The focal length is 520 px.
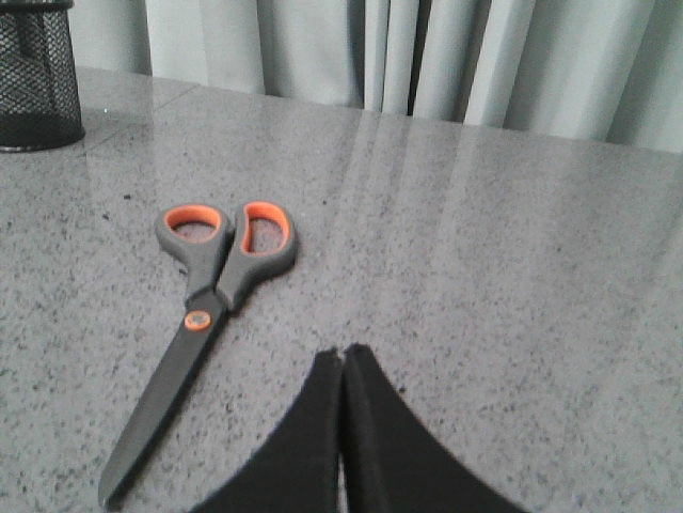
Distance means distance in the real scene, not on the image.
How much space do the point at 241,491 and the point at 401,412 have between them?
3.0cm

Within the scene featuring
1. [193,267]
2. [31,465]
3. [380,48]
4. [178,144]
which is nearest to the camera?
[31,465]

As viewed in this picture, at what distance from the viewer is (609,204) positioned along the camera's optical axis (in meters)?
0.41

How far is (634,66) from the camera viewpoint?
559 mm

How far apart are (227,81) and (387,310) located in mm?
427

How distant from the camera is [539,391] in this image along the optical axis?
8.66 inches

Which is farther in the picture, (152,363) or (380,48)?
(380,48)

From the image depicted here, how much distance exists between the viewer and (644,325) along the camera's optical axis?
0.27m

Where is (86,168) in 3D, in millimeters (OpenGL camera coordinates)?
(-179, 53, -365)

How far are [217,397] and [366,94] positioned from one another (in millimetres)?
467

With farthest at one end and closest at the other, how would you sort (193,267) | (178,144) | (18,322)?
1. (178,144)
2. (193,267)
3. (18,322)

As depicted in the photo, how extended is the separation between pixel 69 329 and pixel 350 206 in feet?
0.63

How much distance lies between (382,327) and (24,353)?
14.8 centimetres

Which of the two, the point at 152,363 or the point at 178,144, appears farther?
the point at 178,144

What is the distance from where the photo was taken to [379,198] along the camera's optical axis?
0.38 meters

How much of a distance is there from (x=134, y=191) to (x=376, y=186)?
16.9 centimetres

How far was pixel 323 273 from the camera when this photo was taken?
28.2 centimetres

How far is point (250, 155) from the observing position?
42.3cm

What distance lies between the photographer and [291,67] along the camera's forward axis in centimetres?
62.2

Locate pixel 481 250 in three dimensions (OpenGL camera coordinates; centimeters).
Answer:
(8.4, -0.3, -32.2)

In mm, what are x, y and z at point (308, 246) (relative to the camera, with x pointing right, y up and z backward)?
(-21, -1, -305)

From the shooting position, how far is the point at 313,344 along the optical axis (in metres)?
0.23
